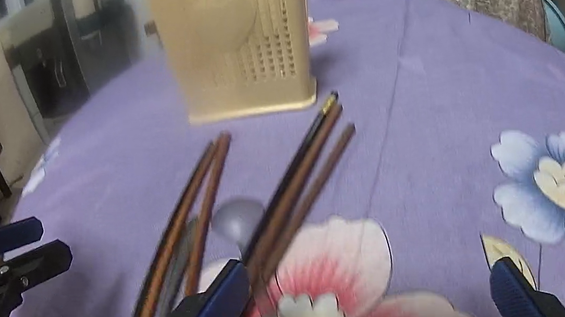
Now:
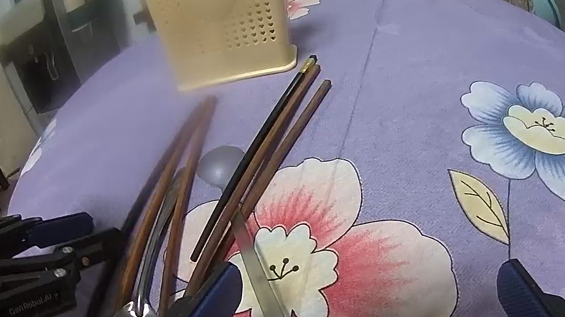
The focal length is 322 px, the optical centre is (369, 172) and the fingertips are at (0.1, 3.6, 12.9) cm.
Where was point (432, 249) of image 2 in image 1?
out of view
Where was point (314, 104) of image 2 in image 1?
[338, 151]
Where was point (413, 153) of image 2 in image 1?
[443, 215]
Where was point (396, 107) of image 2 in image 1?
[425, 159]
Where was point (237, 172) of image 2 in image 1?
[257, 227]
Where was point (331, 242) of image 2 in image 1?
[360, 315]
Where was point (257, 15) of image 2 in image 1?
[276, 47]
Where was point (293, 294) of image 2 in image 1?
out of view
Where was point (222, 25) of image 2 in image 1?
[238, 56]
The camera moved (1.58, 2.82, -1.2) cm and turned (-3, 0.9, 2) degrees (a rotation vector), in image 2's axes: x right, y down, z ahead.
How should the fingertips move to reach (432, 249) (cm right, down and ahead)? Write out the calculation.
Same point in image 1: out of view, so can't triangulate
Depth by eye ~ 16.6 cm
Right of the camera ~ 3.4 cm
Down from the camera ~ 4.1 cm
Offset = (right, down, depth) - fingertips = (3.4, 4.1, 16.6) - (0.1, 3.6, 12.9) = (3.3, 0.5, 3.7) cm
If I closed now, would that point be between the fingertips? no
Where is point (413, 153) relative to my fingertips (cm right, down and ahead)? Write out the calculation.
Same point in image 1: (443, 215)
Lens distortion: small
With the camera's turn undone = (443, 215) rotated by (3, -0.9, -2) degrees = (438, 195)
Parallax in y = 195 - 153 = 42 px
Pixels from centre = 195 - 172 = 23 px
Depth = (focal length * move down - pixels from centre * move ahead) / parallax = (322 * 2.82 - 23 * (-1.2)) / 42 = (908.04 - (-27.6)) / 42 = 935.64 / 42 = 22.3 cm
Right of the camera = (x - centre x) * depth / focal length = (413 - 369) * 22.3 / 322 = 3.0 cm
Down from the camera = (y - centre y) * depth / focal length = (153 - 172) * 22.3 / 322 = -1.3 cm
Offset = (right, down, depth) - fingertips = (3.0, -1.3, 22.3) - (0.1, 3.6, 12.9) = (2.9, -4.9, 9.4) cm
If I closed now, would that point be between the fingertips? no
